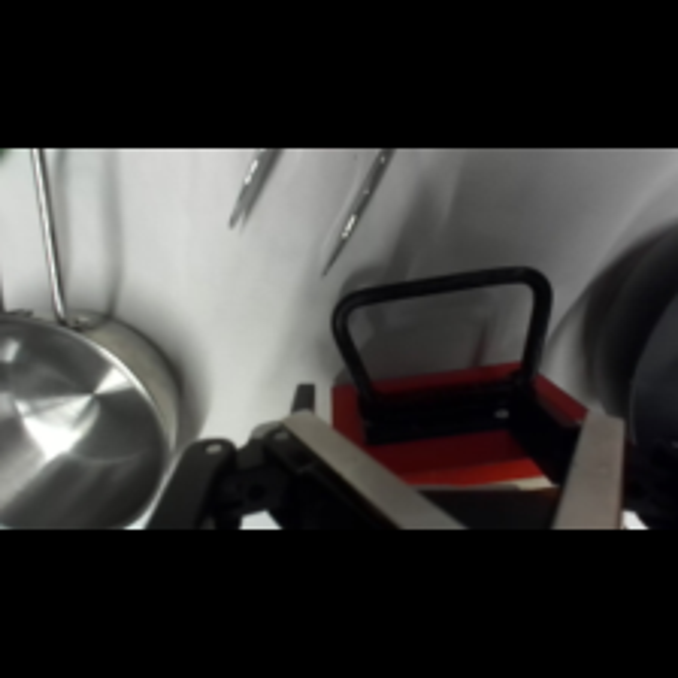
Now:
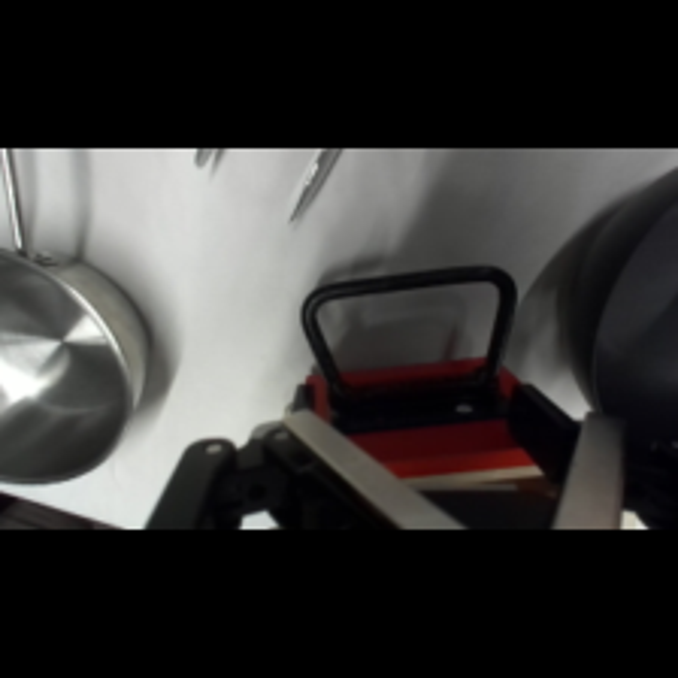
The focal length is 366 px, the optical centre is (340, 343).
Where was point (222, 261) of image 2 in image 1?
[250, 311]
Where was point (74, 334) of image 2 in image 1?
[103, 386]
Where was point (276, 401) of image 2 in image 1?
hidden
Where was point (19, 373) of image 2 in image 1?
[54, 430]
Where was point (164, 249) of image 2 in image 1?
[194, 302]
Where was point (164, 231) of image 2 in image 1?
[193, 285]
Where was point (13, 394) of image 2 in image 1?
[49, 452]
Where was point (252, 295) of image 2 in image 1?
[281, 341]
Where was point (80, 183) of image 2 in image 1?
[110, 244]
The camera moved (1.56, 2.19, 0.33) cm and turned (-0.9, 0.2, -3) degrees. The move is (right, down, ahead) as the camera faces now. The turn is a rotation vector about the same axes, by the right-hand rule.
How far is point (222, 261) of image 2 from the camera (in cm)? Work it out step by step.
Match in image 1: (250, 311)
Lens distortion: small
With the camera's turn undone = (250, 311) rotated by (0.9, -0.2, 3) degrees = (250, 300)
Shift in y = 300 - 261 = 39 px
Pixels from centre = 300 - 343 = -43 px
Depth = (focal length · move down - pixels from centre · move ahead) / shift = (366 · 2.19 - (-43) · 0.33) / 39 = (801.54 - (-14.19)) / 39 = 815.73 / 39 = 20.9 cm
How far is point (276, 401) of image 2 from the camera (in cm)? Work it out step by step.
Match in image 1: hidden, so can't triangulate
Estimated depth ≈ 24.0 cm
